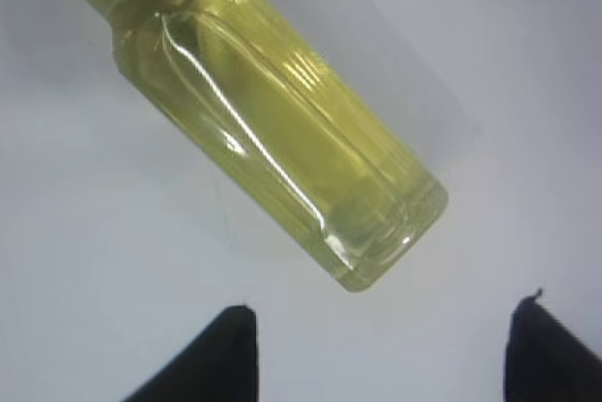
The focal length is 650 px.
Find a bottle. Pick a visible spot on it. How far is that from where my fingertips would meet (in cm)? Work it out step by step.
Where the fingertips would meet: pixel (383, 349), depth ≈ 12.0 cm
Bottle: pixel (266, 115), depth ≈ 24.8 cm
Ahead = object depth - fingertip depth = 24.8 - 12.0 = 12.8 cm
Right of the fingertips ≈ -4.2 cm
Down from the fingertips ≈ -5.5 cm
Total distance = √(ahead² + right² + down²) = √(12.8² + (-4.2)² + (-5.5)²) = 14.6 cm
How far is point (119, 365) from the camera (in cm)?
32.1
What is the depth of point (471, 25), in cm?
31.6
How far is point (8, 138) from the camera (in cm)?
29.8
